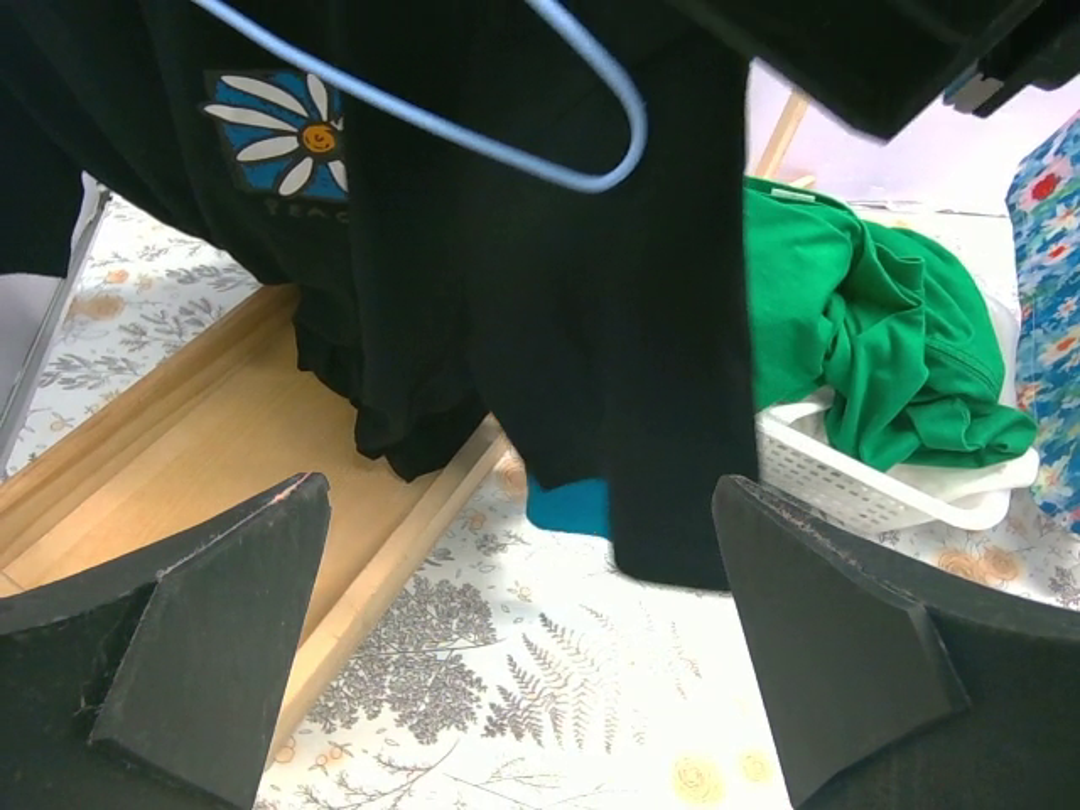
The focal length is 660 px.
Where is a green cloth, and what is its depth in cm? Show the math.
Pixel: (868, 311)
Edges: (886, 227), (894, 463)
Size in the image = sqrt((894 - 886)**2 + (463 - 227)**2) = 236 px
Actual size ~ 16.3 cm
Distance = focal length * actual size / size in the image = 660 * 16.3 / 236 = 45.6 cm
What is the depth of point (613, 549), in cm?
28.0
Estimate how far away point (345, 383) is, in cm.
52.4
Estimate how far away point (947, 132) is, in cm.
79.0
